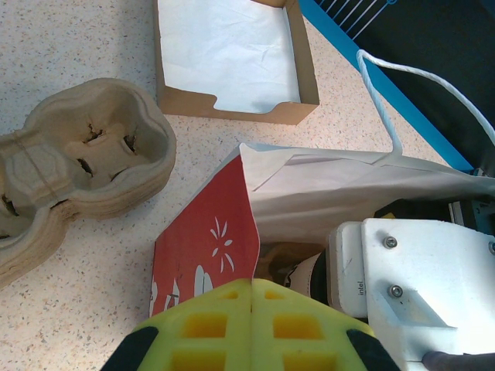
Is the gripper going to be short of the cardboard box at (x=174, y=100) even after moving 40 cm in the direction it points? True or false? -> false
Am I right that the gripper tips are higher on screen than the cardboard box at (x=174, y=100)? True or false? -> false
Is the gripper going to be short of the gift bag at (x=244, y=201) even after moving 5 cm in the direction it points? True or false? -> false
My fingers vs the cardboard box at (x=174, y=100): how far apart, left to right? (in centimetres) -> left by 9 cm
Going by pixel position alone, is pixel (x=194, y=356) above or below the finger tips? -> below
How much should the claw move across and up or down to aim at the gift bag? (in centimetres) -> left by 0 cm and up by 2 cm
